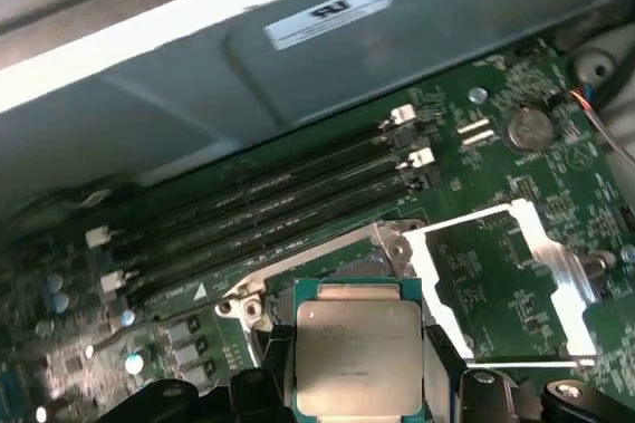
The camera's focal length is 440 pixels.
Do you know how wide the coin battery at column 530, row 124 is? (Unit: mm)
Roughly 23 mm.
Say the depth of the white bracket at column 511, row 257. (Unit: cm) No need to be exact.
20 cm from the camera.
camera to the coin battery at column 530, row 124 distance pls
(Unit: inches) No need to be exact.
Estimated at 8 in.
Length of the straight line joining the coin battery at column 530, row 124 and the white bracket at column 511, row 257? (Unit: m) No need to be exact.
0.06 m
